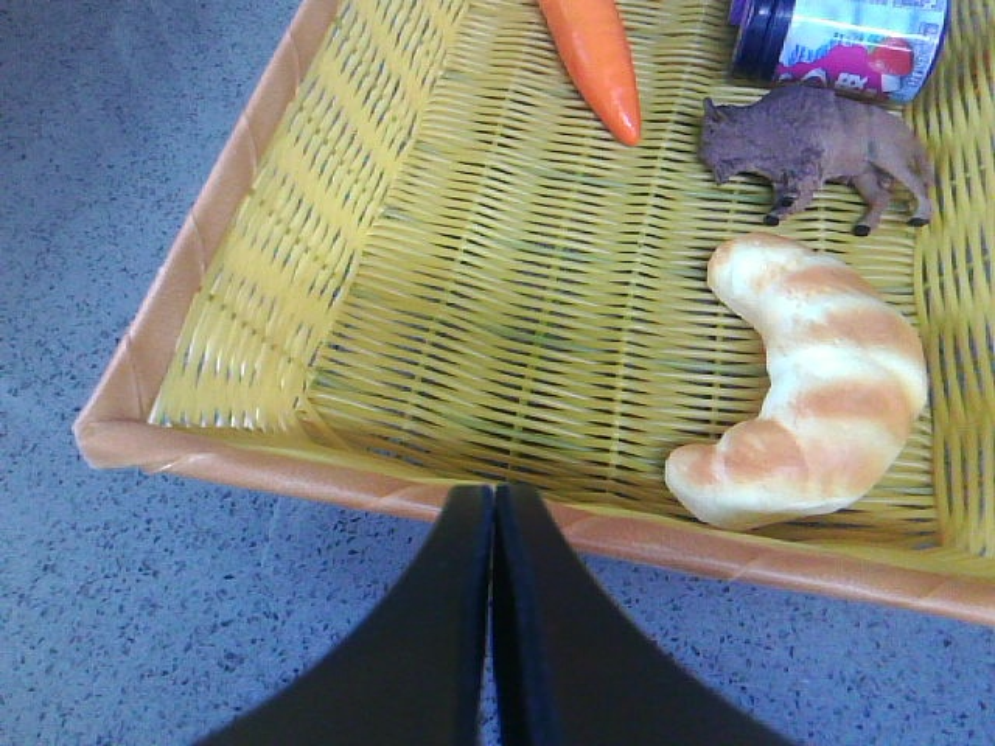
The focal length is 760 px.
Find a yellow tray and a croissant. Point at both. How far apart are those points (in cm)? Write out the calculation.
Yellow tray: at (247, 280), depth ≈ 24.6 cm
Croissant: at (815, 379), depth ≈ 24.6 cm
Gap across the image ≈ 18.4 cm
Depth gap = 24.6 - 24.6 = 0.0 cm
Distance = √(gap across the image² + depth gap²) = √(18.4² + 0.0²) = 18.4 cm
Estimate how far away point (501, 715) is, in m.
0.10
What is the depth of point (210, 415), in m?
0.23
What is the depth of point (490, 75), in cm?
35.3
